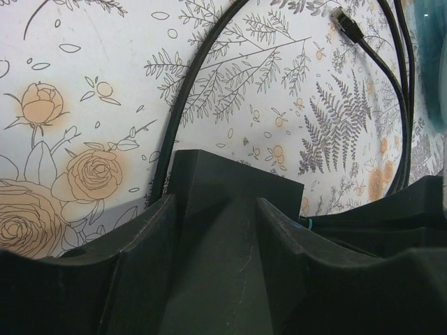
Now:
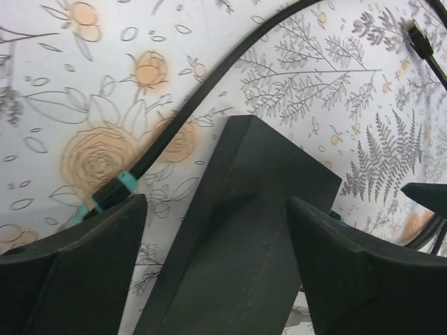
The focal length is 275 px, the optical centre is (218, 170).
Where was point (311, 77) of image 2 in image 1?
[237, 63]
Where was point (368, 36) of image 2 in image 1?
[289, 5]
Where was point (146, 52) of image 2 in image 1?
[29, 86]
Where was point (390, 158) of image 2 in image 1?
[340, 124]
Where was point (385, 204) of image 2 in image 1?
[346, 169]
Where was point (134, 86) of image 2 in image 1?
[26, 128]
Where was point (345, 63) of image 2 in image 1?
[271, 39]
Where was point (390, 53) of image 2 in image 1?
[315, 18]
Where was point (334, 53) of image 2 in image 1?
[257, 31]
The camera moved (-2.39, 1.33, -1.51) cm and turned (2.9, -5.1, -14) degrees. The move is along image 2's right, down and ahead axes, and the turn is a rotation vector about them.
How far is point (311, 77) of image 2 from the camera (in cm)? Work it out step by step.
In image 1: (237, 63)
Lens distortion: small
Without the rotation = (237, 63) rotated by (-2.9, 5.1, 14) degrees = (285, 88)
Parallax in x = 285 - 311 = -26 px
Pixels from centre = 285 - 218 = 67 px
Depth = (focal length × move right - pixels from centre × move ahead) / parallax = (275 × (-2.39) - 67 × (-1.51)) / (-26) = (-657.25 - (-101.17)) / (-26) = -556.08 / (-26) = 21.4 cm
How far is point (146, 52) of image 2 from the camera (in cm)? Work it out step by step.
In image 1: (29, 86)
Lens distortion: small
Without the rotation = (29, 86) rotated by (-2.9, 5.1, 14) degrees = (88, 67)
Parallax in x = 88 - 146 = -58 px
Pixels from centre = 88 - 218 = -130 px
Depth = (focal length × move right - pixels from centre × move ahead) / parallax = (275 × (-2.39) - (-130) × (-1.51)) / (-58) = (-657.25 - 196.3) / (-58) = -853.55 / (-58) = 14.7 cm
